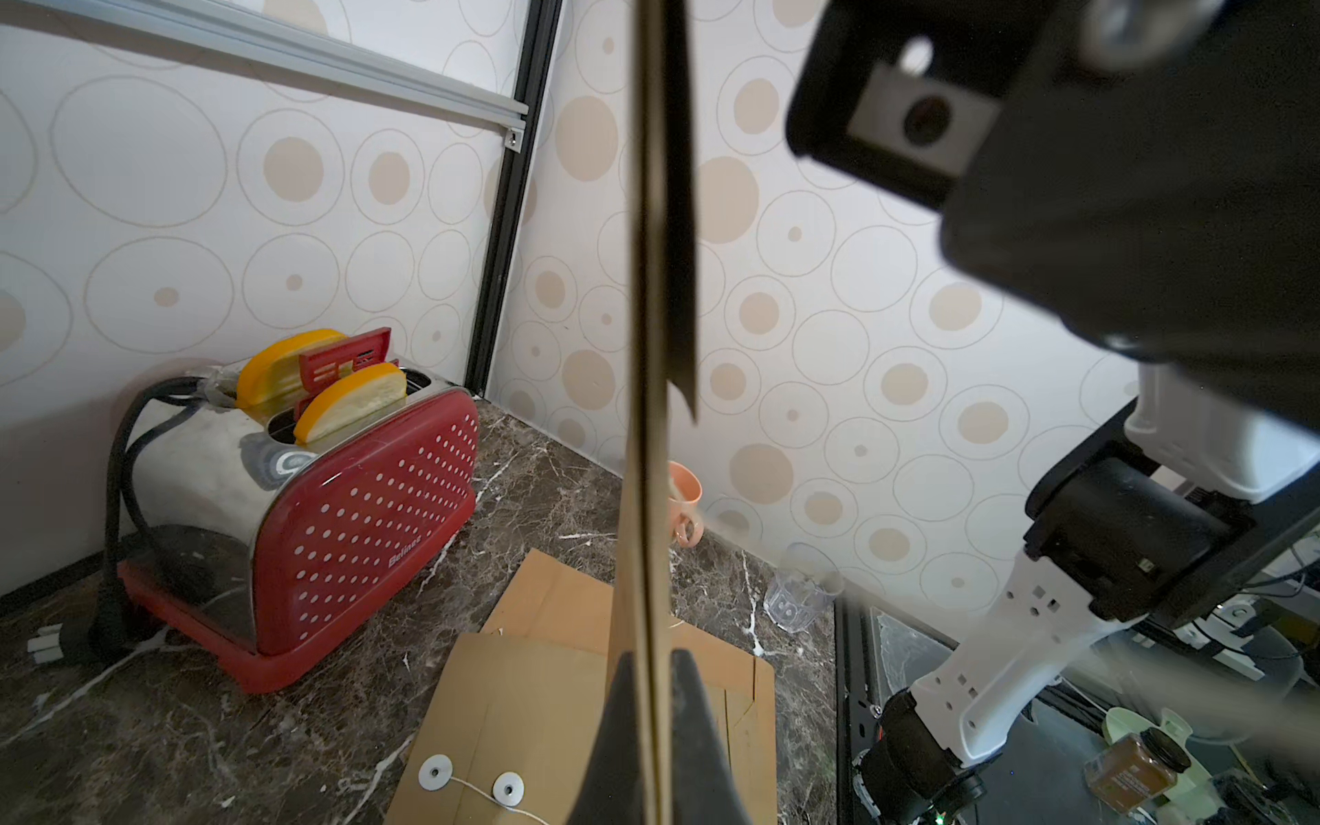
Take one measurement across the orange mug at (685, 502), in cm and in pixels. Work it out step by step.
True size: about 11.2 cm
Edges: (683, 465), (688, 547)
Apparent size = sqrt((688 - 683)^2 + (547 - 465)^2) = 82 px
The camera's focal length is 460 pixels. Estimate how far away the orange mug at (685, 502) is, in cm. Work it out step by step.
Distance = focal length * true size / apparent size = 460 * 11.2 / 82 = 62.8 cm
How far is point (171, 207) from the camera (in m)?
0.39
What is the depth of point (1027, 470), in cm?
63.6
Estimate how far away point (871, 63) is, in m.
0.07
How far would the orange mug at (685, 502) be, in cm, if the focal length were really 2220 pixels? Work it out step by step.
Distance = focal length * true size / apparent size = 2220 * 11.2 / 82 = 303.2 cm
